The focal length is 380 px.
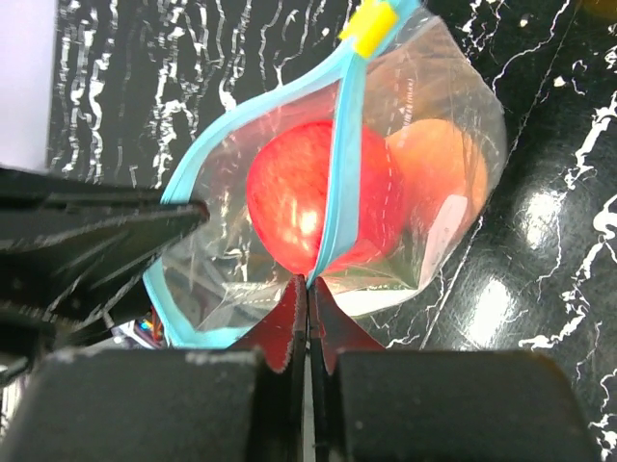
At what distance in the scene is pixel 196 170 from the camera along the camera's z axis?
0.168m

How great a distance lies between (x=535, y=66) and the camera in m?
0.261

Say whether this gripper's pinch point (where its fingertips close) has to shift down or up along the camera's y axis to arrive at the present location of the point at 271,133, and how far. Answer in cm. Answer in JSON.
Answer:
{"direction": "up", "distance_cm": 6.3}

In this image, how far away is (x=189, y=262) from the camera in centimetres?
21.7

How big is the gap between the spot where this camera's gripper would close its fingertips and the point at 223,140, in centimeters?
6.8

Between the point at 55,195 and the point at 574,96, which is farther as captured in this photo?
the point at 574,96

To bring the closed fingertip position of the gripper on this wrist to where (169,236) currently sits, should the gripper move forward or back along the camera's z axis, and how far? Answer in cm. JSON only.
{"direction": "forward", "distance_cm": 3.1}

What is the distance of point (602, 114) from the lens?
0.814 feet

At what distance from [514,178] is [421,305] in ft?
0.411

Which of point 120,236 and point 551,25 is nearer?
point 120,236

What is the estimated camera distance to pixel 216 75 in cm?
39.1

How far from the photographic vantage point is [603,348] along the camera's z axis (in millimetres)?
267

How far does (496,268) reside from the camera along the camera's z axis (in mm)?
292

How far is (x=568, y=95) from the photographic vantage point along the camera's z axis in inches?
10.04

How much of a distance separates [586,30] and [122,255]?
0.313m

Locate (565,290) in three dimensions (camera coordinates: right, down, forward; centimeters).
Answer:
(18.4, 4.0, 27.2)

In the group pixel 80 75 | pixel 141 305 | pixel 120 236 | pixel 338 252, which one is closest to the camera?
pixel 338 252

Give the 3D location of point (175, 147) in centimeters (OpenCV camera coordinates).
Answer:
(-15.7, -10.1, 43.2)

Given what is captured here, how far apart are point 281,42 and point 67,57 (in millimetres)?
341

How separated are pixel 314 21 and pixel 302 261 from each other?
26.4cm

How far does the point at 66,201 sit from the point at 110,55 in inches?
15.93

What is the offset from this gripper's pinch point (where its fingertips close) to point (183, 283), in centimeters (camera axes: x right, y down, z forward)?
(-7.2, 0.8, 6.7)

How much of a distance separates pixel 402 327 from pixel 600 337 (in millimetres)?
143

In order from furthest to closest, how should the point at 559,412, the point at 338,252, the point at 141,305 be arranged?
the point at 141,305, the point at 338,252, the point at 559,412

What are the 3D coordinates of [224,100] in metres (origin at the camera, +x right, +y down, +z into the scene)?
(-0.092, -0.140, 0.391)

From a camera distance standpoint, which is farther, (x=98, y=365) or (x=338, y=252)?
(x=338, y=252)

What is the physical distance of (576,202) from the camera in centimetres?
26.1
